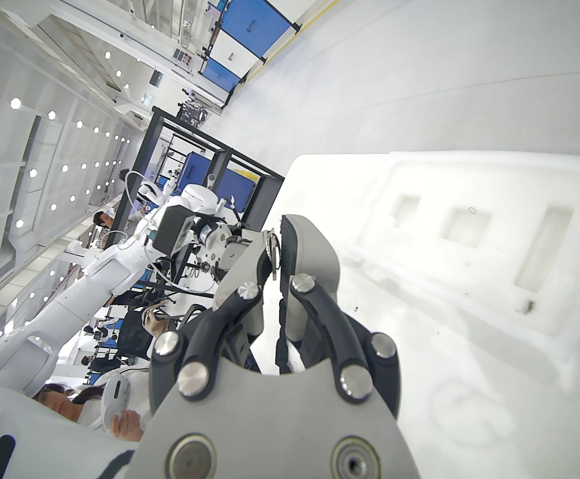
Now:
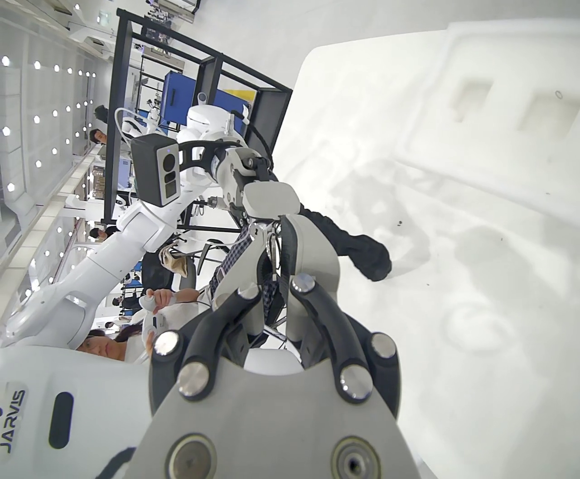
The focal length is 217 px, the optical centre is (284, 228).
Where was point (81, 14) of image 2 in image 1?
[128, 92]
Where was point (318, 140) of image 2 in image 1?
hidden
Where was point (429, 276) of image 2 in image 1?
hidden
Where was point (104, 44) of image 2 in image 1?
[143, 119]
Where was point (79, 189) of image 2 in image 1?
[85, 237]
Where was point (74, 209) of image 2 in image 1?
[74, 255]
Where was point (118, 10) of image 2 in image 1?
[154, 108]
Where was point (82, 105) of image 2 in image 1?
[111, 163]
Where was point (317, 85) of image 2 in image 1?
[301, 182]
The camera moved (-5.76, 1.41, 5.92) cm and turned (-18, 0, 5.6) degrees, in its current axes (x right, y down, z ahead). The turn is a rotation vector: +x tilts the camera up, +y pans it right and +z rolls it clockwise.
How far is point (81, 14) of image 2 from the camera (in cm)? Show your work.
Match in image 1: (128, 92)
Lens distortion: too large to triangulate
Estimated depth ≈ 385.5 cm
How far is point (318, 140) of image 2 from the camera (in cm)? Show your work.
Match in image 1: hidden, so can't triangulate
Estimated depth ≈ 54.2 cm
